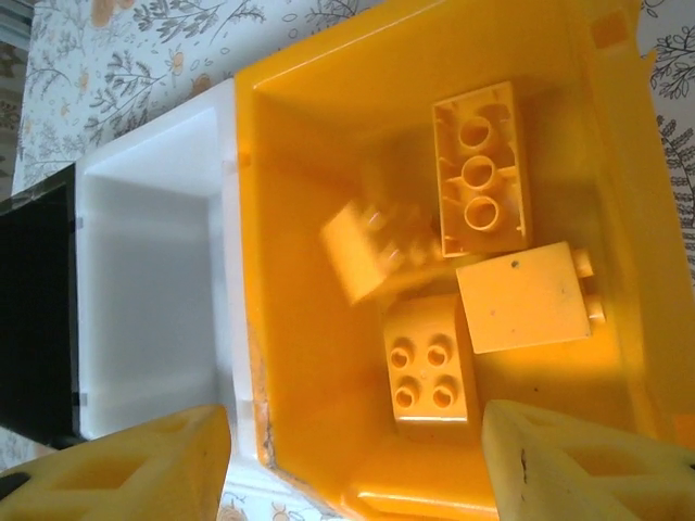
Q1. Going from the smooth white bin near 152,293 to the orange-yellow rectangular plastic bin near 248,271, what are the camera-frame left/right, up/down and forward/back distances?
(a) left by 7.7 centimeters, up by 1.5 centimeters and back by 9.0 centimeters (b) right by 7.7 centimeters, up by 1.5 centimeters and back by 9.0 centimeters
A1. b

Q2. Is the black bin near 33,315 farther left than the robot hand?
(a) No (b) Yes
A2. b

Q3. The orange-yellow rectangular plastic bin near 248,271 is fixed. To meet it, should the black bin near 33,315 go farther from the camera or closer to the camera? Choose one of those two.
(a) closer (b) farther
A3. a

